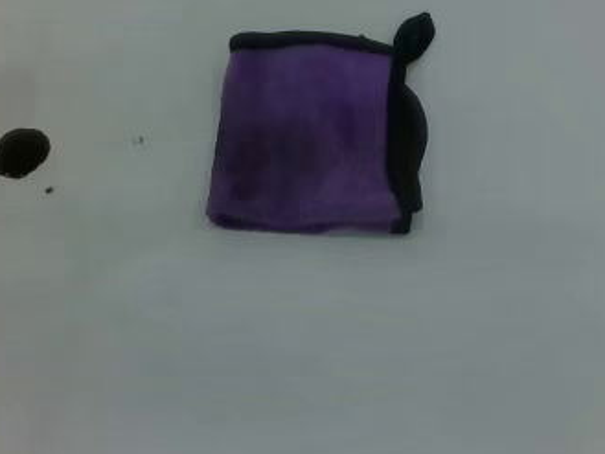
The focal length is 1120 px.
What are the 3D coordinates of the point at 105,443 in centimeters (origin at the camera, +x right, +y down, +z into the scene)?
(-9.1, 10.0, 51.5)

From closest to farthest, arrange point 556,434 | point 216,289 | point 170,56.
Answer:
point 556,434 → point 216,289 → point 170,56

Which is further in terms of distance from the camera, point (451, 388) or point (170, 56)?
point (170, 56)

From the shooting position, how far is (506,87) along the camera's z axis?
0.61m

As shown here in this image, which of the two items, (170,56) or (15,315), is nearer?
(15,315)

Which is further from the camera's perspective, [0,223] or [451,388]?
[0,223]

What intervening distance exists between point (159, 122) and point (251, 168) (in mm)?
66

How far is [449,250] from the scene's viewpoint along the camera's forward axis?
1.826 feet

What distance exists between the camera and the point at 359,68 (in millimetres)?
607

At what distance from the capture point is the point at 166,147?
60.2 centimetres

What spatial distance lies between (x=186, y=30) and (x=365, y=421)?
0.26 metres

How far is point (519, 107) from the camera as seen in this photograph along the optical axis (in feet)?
1.97

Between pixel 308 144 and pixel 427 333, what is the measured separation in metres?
0.12

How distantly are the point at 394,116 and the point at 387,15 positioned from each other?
0.08m

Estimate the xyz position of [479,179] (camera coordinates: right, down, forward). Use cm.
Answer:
(9.1, -2.5, 57.8)

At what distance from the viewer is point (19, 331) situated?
1.804 ft

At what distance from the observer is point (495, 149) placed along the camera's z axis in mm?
587

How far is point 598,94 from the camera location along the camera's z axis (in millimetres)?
601

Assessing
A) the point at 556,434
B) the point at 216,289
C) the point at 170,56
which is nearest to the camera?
the point at 556,434

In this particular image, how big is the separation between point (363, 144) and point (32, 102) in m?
0.19

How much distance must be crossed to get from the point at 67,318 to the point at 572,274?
0.815 feet

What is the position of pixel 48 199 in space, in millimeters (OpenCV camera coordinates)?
(-134, -15, 591)

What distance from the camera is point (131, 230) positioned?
0.58 m
